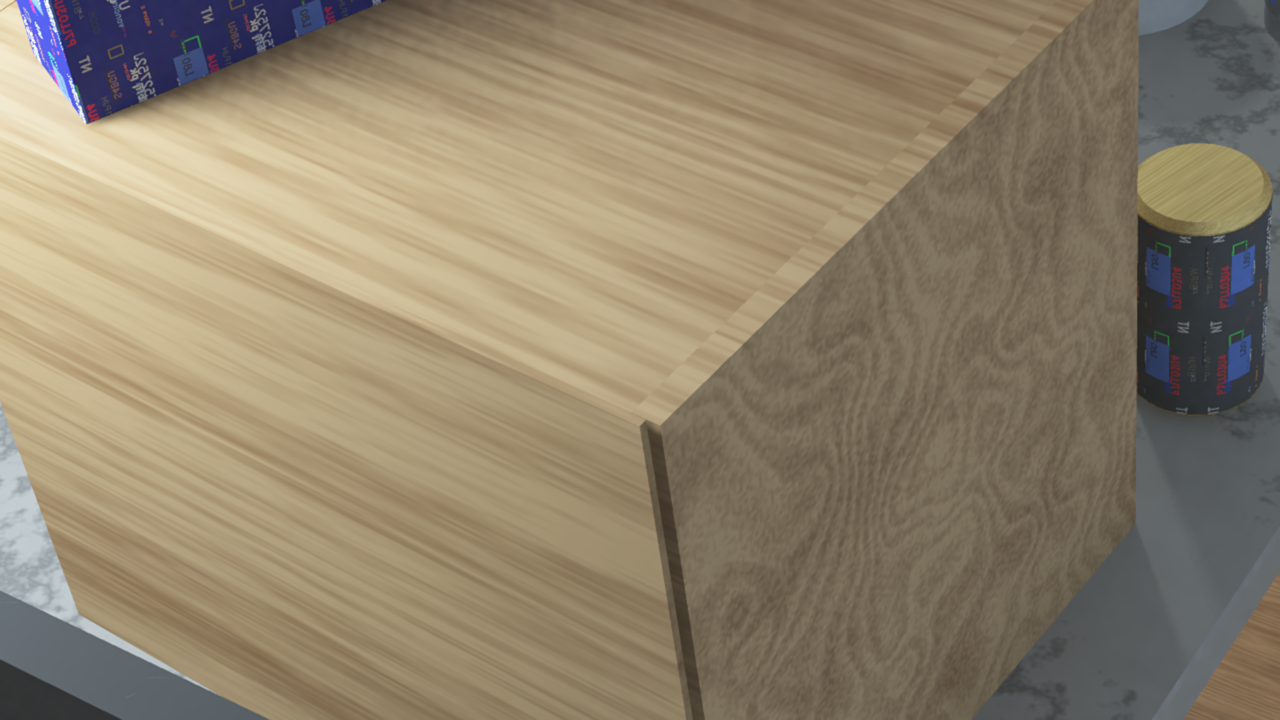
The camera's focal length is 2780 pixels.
- Give me the depth of the can at x=1202, y=278. In cm, please. Answer in JSON.
- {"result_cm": 127.9}
- depth from camera for the surface at x=963, y=10
In cm, please. Answer in JSON.
- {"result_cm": 107.2}
- Can you tell how much farther the camera is from the surface at x=1181, y=130 than from the surface at x=947, y=526? In cm, please. Answer in JSON.
- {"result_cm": 37.9}
- What's the 3D distance the can at x=1202, y=278 to the surface at x=1094, y=374? In cm, please. Answer in JSON.
- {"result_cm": 11.5}
